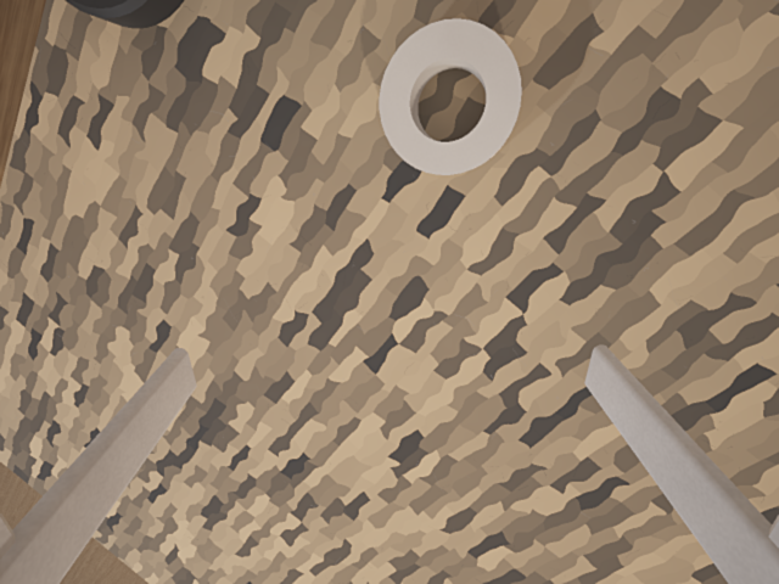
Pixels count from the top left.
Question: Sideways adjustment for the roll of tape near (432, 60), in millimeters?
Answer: 18 mm right

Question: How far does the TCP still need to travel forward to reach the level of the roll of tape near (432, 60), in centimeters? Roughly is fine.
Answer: 10 cm

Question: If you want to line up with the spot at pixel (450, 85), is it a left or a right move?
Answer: right

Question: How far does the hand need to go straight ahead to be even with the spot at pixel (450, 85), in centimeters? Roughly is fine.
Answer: 12 cm

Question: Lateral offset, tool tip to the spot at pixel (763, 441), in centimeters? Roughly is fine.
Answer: 18 cm right

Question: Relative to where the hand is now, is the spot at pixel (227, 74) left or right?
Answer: left

